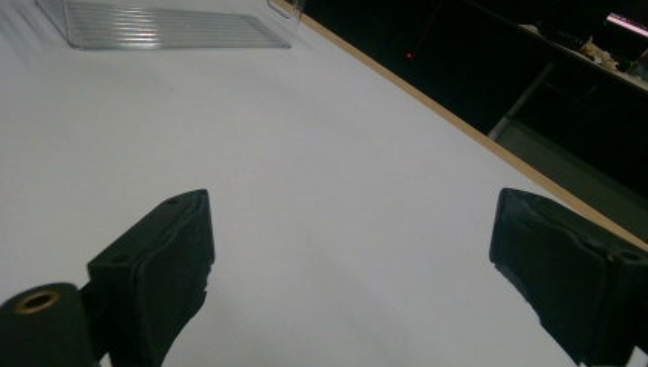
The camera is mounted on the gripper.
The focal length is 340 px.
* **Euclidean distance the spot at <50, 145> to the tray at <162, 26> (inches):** 8
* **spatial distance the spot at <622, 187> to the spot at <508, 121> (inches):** 21
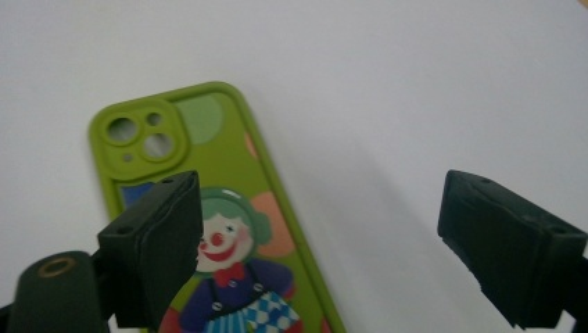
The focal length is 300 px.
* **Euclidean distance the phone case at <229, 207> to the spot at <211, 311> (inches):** 2
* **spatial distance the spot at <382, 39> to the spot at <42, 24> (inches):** 8
